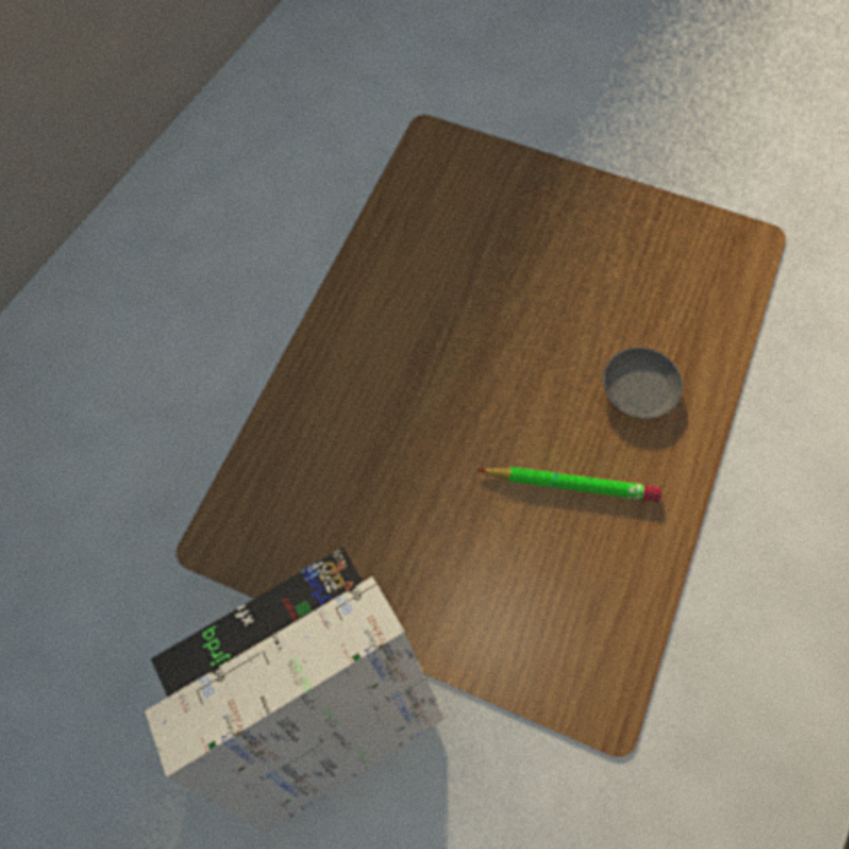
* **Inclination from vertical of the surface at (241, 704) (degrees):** 73°
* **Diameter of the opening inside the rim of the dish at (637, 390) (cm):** 6.2 centimeters
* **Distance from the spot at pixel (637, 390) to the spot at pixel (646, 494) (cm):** 9.4 centimeters
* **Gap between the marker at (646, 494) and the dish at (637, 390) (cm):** 5.5 centimeters
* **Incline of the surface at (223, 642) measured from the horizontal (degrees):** 0°
